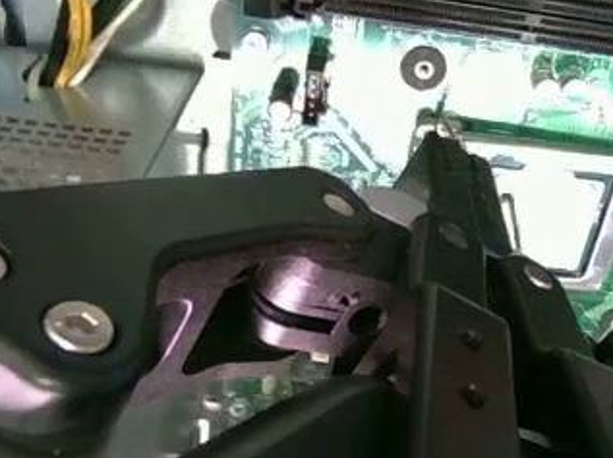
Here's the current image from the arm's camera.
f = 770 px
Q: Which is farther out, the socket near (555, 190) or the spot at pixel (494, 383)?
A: The socket near (555, 190)
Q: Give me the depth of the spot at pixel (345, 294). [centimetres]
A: About 11.3 cm
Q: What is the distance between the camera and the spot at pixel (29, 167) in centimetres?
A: About 16.4 cm
